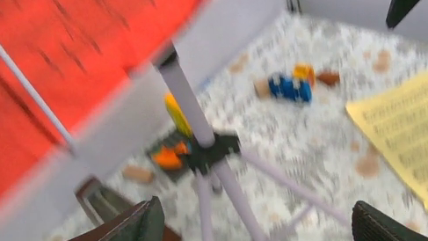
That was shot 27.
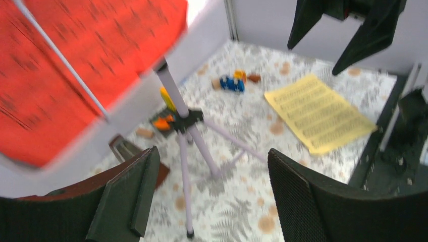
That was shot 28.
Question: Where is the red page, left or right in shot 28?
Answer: left

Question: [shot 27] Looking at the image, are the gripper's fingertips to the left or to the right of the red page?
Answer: right

